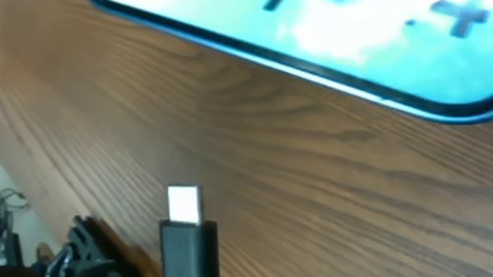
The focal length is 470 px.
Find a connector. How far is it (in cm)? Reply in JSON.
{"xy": [189, 264], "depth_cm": 8.7}
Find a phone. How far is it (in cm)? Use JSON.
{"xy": [367, 13], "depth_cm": 5.6}
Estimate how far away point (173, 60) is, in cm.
43.2
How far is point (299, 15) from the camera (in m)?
0.061
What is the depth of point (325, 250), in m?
0.307
